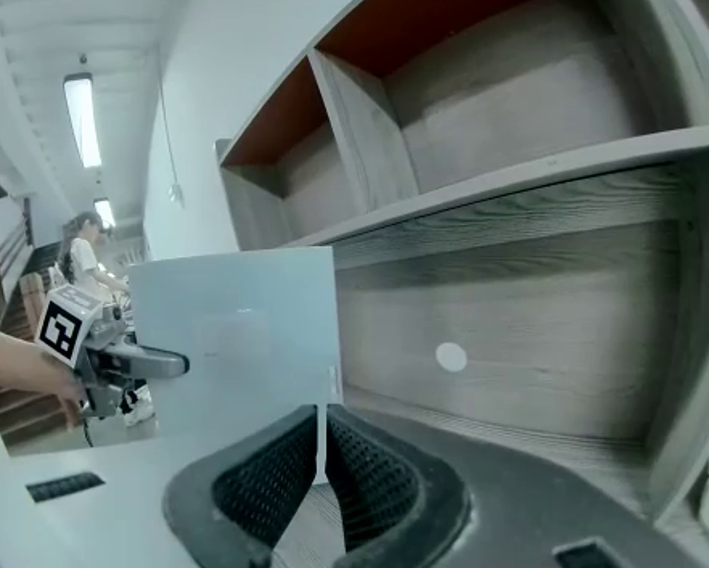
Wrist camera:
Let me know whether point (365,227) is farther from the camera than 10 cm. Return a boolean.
True
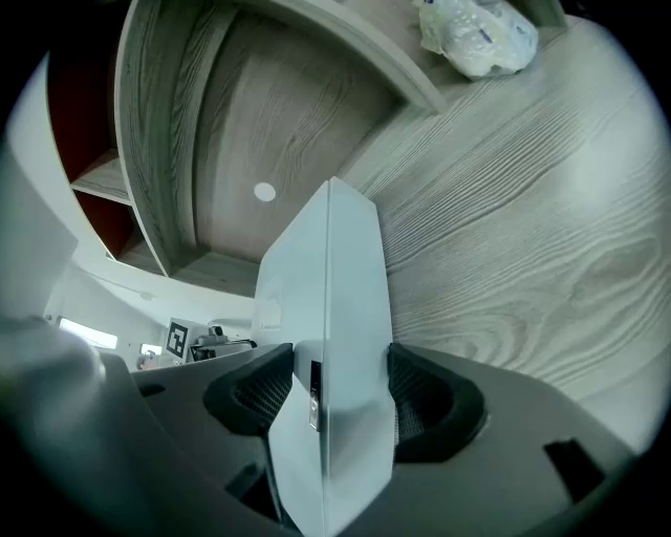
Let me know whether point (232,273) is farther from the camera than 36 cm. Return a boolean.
True
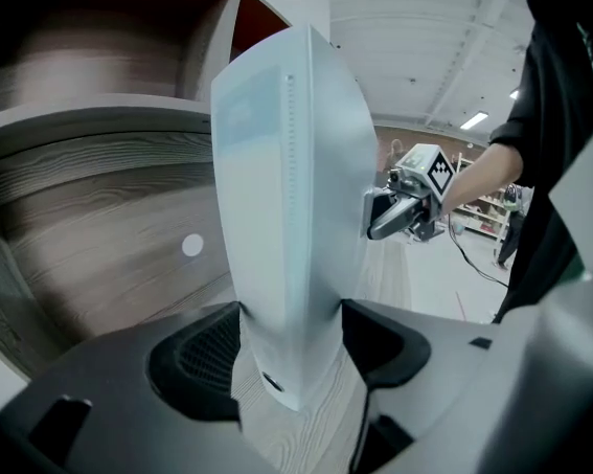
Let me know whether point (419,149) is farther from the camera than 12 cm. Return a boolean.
True
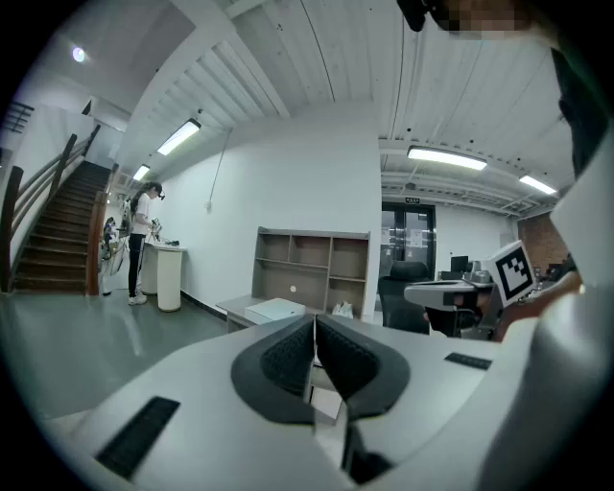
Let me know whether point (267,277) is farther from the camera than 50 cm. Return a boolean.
True
